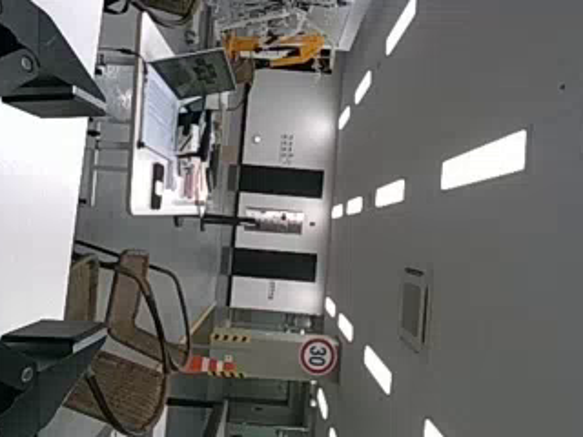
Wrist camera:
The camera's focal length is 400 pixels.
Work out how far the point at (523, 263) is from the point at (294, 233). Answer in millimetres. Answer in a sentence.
A string stretched from the point at (523, 263) to the point at (294, 233) would measure 7137 mm.
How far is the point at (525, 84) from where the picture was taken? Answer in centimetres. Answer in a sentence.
The distance from the camera to the point at (525, 84) is 268.4 cm.
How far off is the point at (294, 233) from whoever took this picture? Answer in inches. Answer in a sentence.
From where the picture was taken, the point at (294, 233) is about 375.6 in away.
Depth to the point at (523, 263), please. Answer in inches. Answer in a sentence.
Measured from the camera, the point at (523, 263) is 100.2 in away.
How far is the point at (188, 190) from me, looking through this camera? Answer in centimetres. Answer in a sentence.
Measured from the camera, the point at (188, 190) is 174.4 cm away.
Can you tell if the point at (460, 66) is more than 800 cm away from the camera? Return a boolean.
False
